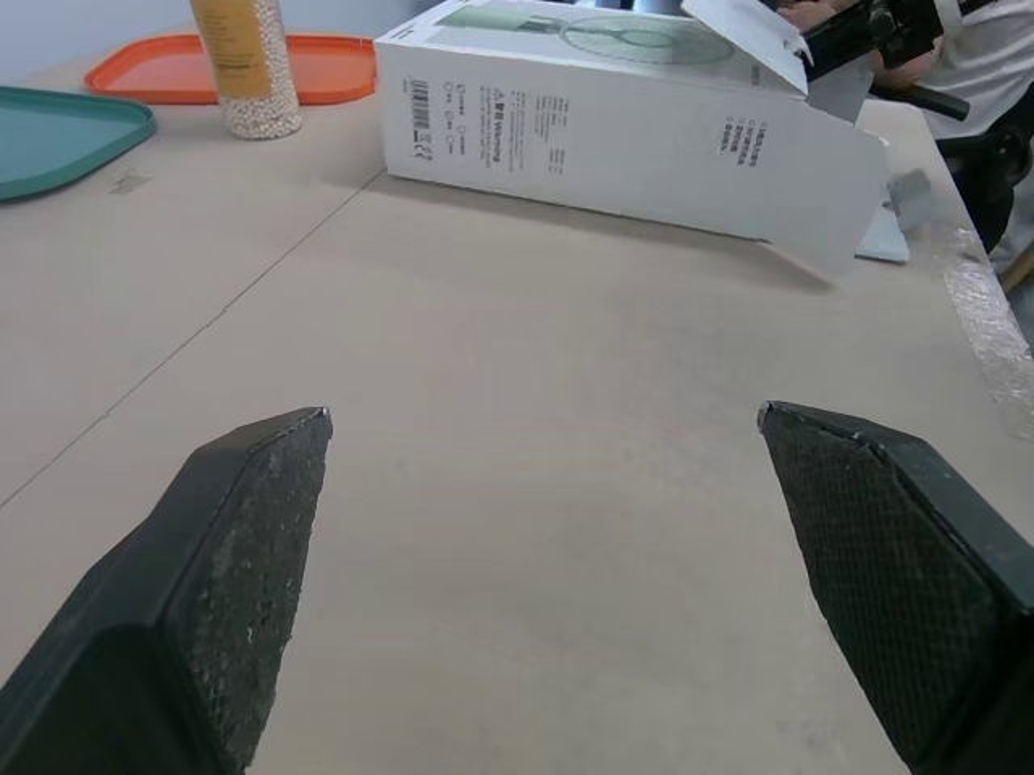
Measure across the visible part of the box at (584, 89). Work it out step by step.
Real size ≈ 28.5 cm
Opposite edges: (377, 41), (885, 160)
Size in the image = √((885 − 377)² + (160 − 41)²) = 522 px
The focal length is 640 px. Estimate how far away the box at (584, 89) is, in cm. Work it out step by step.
Distance from the camera = focal length × real size / size in the image = 640 × 28.5 / 522 = 34.9 cm
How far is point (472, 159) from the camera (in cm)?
39.6
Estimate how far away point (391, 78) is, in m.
0.38
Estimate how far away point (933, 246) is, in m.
0.39
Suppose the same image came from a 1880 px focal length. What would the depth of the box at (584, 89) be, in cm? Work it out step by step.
Distance from the camera = focal length × real size / size in the image = 1880 × 28.5 / 522 = 102.6 cm
